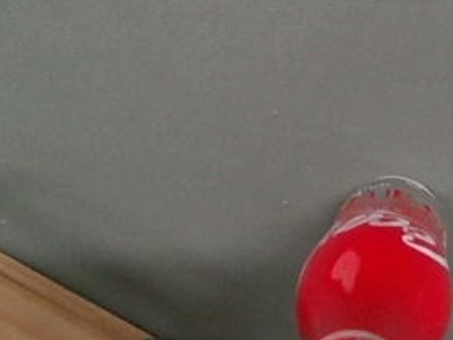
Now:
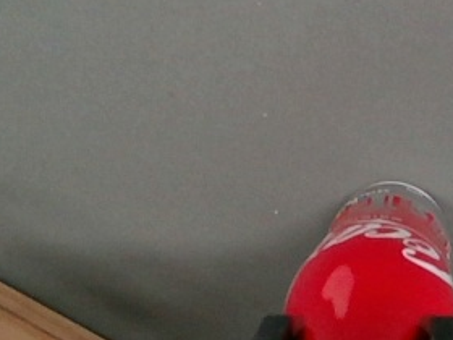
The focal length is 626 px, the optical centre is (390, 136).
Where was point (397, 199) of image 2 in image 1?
[397, 193]
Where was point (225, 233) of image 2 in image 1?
[238, 222]
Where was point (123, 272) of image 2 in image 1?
[142, 259]
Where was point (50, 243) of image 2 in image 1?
[74, 231]
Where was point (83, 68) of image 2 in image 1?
[106, 68]
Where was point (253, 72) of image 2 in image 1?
[264, 72]
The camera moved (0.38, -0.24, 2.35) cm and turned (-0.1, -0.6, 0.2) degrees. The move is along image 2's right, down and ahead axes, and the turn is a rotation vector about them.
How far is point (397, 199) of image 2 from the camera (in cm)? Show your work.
Same point in image 1: (397, 193)
Lens distortion: small
Without the rotation = (397, 193) rotated by (0.1, 0.6, -0.2) degrees = (404, 192)
Shift in x = 404 - 397 = 7 px, too small to triangulate
Depth ~ 25.6 cm
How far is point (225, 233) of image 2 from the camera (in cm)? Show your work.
Same point in image 1: (238, 222)
Lens distortion: small
Without the rotation = (238, 222) rotated by (0.1, 0.6, -0.2) degrees = (245, 221)
Shift in x = 245 - 225 = 20 px
Pixels from centre = 245 - 390 = -145 px
Depth = (focal length * move right - pixels from centre * move ahead) / shift = (626 * 0.38 - (-145) * 2.35) / 20 = (237.88 - (-340.75)) / 20 = 578.63 / 20 = 28.9 cm
